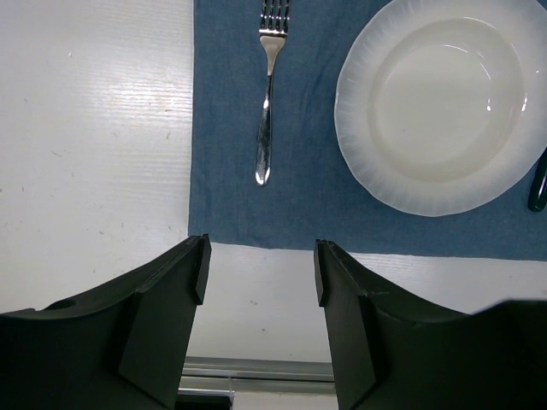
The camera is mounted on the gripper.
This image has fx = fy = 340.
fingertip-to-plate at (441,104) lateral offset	6.7 inches right.
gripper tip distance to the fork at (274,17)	9.8 inches.
